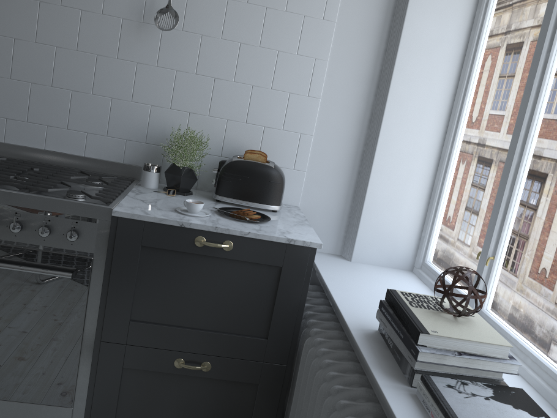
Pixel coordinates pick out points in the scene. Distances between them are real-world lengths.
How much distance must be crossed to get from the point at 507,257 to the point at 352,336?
0.63m

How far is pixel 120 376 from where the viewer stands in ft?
6.37

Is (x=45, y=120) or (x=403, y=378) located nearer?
(x=403, y=378)

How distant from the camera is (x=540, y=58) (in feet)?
5.84

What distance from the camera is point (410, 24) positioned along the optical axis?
2299 mm

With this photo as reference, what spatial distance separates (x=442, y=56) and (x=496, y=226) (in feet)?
2.81

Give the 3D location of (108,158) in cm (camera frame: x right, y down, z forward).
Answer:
(-75, -22, 238)

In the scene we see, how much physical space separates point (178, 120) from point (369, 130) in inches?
33.8

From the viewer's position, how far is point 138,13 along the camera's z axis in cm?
227

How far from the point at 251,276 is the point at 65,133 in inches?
42.7

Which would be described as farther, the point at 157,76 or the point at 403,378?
the point at 157,76

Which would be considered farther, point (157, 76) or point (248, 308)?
point (157, 76)

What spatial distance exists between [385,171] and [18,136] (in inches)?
63.0

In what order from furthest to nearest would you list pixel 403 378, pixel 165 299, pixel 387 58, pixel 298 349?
1. pixel 387 58
2. pixel 298 349
3. pixel 165 299
4. pixel 403 378

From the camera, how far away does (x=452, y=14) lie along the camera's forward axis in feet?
7.58

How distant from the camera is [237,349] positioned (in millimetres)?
1964

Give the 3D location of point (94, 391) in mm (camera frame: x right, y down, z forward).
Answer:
(-655, 652, 1946)

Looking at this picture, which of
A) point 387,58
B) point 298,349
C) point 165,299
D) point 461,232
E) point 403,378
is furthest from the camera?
point 387,58

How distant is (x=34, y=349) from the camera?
6.23 ft

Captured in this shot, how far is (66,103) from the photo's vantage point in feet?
7.60

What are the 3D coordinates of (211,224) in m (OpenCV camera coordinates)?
(-0.23, 0.05, 1.88)

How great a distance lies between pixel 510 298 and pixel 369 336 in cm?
51

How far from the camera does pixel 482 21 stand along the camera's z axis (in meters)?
2.28
